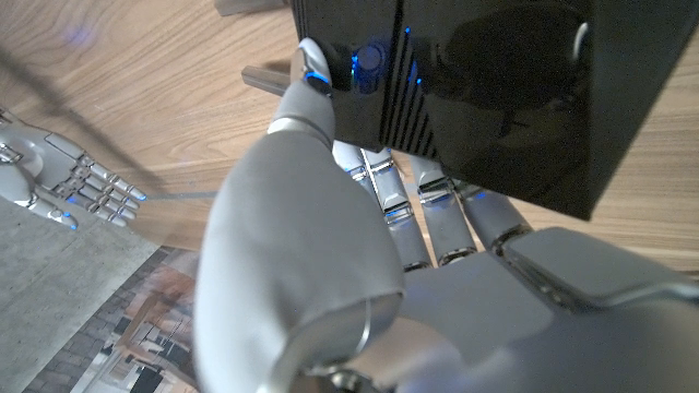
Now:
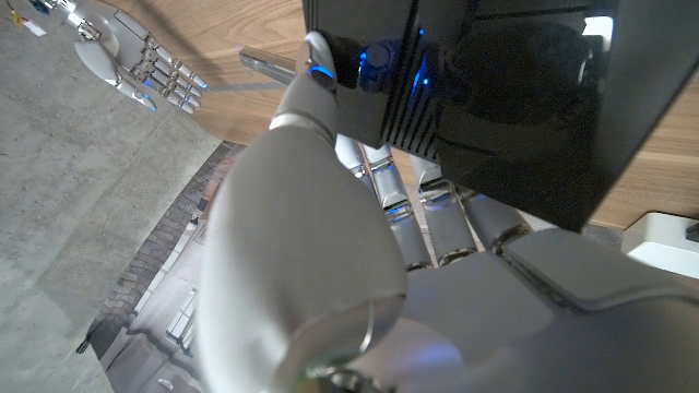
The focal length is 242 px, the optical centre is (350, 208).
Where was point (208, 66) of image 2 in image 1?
[148, 177]
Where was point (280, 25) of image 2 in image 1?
[222, 146]
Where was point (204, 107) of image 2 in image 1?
[143, 214]
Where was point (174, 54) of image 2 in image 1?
[111, 168]
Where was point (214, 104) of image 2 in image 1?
[154, 211]
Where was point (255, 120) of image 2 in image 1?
[198, 225]
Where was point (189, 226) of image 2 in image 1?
[98, 358]
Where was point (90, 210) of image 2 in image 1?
out of view
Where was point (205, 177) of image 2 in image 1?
[132, 290]
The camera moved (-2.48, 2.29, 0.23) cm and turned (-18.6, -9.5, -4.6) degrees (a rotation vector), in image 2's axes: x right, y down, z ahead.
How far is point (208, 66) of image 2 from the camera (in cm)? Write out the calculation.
In image 1: (148, 177)
Lens distortion: small, but non-square pixels can throw off triangulation
Estimated depth ≈ 58.0 cm
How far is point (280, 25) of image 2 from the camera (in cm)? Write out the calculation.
In image 1: (222, 146)
Lens distortion: small, but non-square pixels can throw off triangulation
Estimated depth ≈ 37.0 cm
